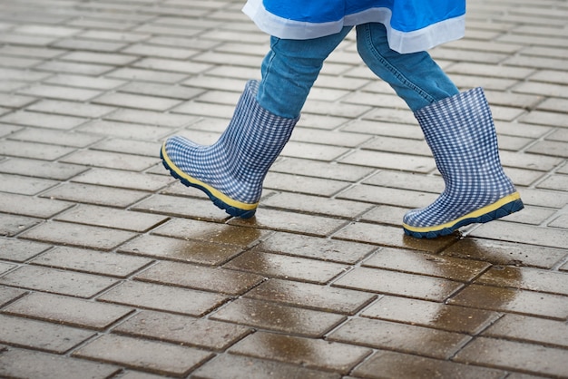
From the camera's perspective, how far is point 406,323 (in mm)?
4746

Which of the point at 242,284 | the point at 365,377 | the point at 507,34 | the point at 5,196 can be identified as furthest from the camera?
the point at 507,34

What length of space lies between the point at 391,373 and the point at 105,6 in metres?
6.62

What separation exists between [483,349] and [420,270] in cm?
82

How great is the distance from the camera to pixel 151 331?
185 inches

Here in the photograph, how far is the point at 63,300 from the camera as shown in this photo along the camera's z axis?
5.01 meters

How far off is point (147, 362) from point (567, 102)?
12.3 feet

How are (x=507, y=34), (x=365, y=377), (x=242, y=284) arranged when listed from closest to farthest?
(x=365, y=377), (x=242, y=284), (x=507, y=34)

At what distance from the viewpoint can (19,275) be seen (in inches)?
208

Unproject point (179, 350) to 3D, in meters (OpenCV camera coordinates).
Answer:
(-0.25, 0.39, 4.52)

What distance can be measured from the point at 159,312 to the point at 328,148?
2.24 m

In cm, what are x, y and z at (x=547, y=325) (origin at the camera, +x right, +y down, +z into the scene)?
(67, 34, 470)

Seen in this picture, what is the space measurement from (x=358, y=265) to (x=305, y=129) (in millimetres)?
2069

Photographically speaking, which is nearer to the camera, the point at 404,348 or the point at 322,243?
the point at 404,348

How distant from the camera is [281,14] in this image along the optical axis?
525 cm

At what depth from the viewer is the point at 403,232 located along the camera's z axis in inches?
226

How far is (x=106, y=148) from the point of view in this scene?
7.06 m

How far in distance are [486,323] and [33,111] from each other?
11.4 feet

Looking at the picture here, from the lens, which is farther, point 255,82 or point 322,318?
point 255,82

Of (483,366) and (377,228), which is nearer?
(483,366)

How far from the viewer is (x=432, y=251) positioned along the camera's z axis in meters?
5.51

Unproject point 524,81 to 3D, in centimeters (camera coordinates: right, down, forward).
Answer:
(106, -48, 820)

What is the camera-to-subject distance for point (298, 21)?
5202 millimetres
